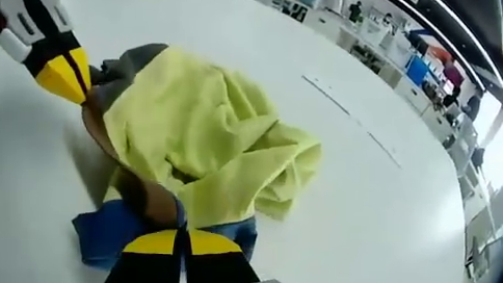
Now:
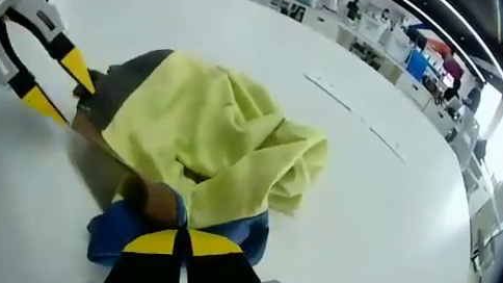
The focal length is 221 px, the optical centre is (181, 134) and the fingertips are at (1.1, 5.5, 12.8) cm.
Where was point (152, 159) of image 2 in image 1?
[144, 158]
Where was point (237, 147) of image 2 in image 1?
[226, 148]
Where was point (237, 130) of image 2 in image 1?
[227, 131]
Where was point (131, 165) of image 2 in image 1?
[126, 164]
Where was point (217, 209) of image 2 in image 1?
[202, 212]
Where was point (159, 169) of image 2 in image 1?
[151, 168]
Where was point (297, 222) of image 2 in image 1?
[286, 226]
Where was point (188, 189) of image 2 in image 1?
[176, 190]
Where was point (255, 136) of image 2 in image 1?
[245, 138]
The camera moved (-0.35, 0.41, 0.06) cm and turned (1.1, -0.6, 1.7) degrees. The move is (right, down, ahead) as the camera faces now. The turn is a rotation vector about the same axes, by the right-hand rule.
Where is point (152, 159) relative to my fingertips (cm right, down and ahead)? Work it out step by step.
Match in image 1: (144, 158)
Lens distortion: small
With the camera's turn undone = (144, 158) rotated by (-1.1, 0.6, -1.7) degrees = (147, 163)
Parallax in x = 147 - 152 = -5 px, too small to triangulate
Estimated depth ≈ 18.0 cm
Right of the camera = (x - centre x) * depth / focal length = (152 - 181) * 18.0 / 221 = -2.4 cm
Down from the camera = (y - centre y) * depth / focal length = (159 - 134) * 18.0 / 221 = 2.0 cm
Offset = (right, down, depth) - fingertips = (-2.4, 2.0, 18.0) - (1.1, 5.5, 12.8) = (-3.5, -3.5, 5.2) cm
Between the fingers? no
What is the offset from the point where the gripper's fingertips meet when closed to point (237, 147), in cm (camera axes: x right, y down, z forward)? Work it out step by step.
Match in image 1: (226, 148)
Lens distortion: small
With the camera's turn undone = (226, 148) rotated by (-1.1, 0.6, -1.7) degrees = (229, 151)
Parallax in x = 229 - 237 = -8 px, too small to triangulate
Estimated depth ≈ 16.7 cm
Right of the camera = (x - centre x) * depth / focal length = (237 - 181) * 16.7 / 221 = 4.2 cm
Down from the camera = (y - centre y) * depth / focal length = (147 - 134) * 16.7 / 221 = 1.0 cm
Offset = (right, down, depth) - fingertips = (4.2, 1.0, 16.7) - (1.1, 5.5, 12.8) = (3.1, -4.5, 3.9) cm
Between the fingers? no
